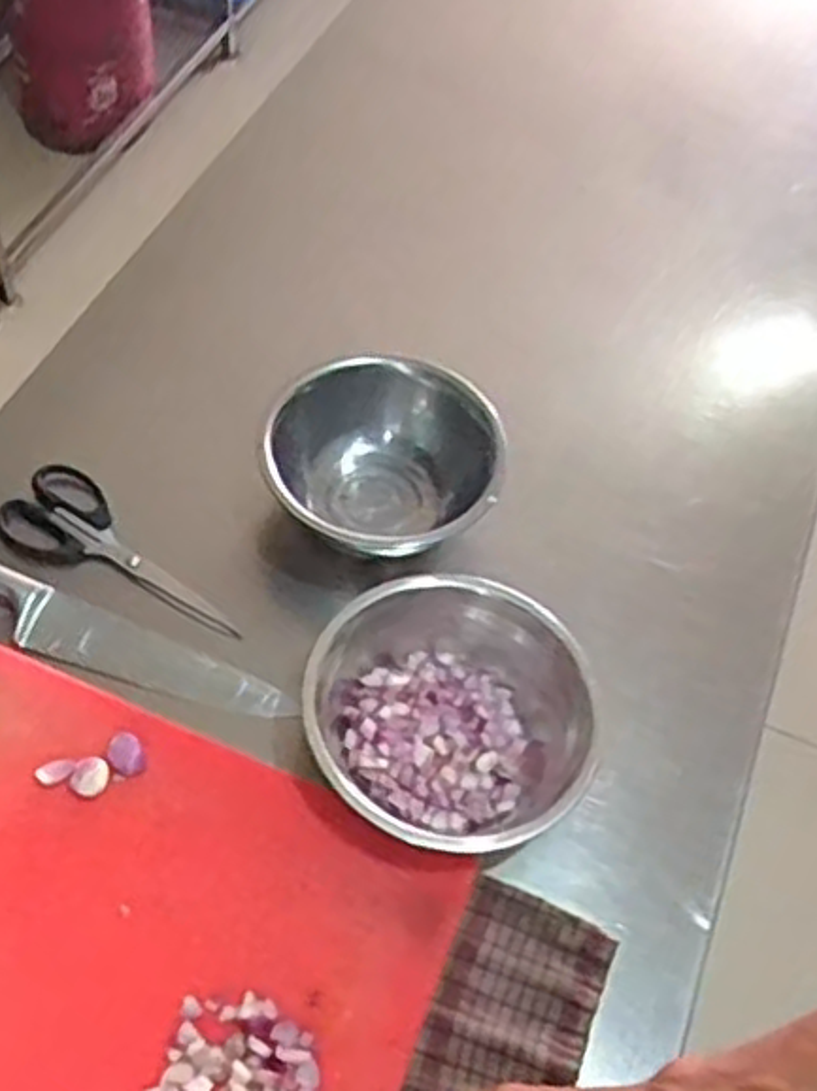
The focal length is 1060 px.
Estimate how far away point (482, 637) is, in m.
0.62
